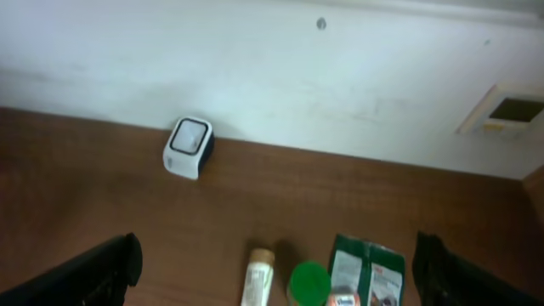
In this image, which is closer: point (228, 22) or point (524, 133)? point (228, 22)
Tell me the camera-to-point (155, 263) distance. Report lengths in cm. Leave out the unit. 53.7
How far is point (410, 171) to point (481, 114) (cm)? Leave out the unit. 21.4
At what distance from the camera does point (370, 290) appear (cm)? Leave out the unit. 50.8
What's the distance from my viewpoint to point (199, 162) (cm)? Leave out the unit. 63.0
